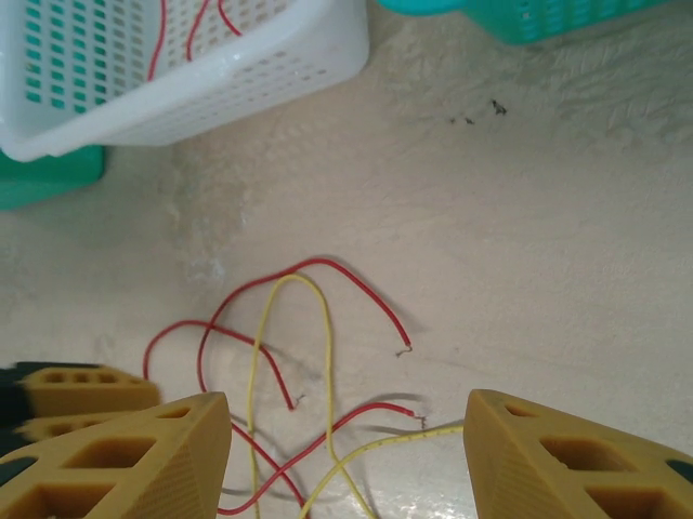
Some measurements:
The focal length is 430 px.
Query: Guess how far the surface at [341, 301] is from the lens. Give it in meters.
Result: It's about 0.27 meters away.
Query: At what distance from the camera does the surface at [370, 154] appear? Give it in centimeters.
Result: Its depth is about 26 centimeters.
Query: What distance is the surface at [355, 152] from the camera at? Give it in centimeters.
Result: About 27 centimeters from the camera.
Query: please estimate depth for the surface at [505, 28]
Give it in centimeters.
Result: 19 centimeters.
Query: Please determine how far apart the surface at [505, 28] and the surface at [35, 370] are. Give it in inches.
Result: Close to 11 inches.
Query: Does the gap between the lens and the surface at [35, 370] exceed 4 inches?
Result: Yes.
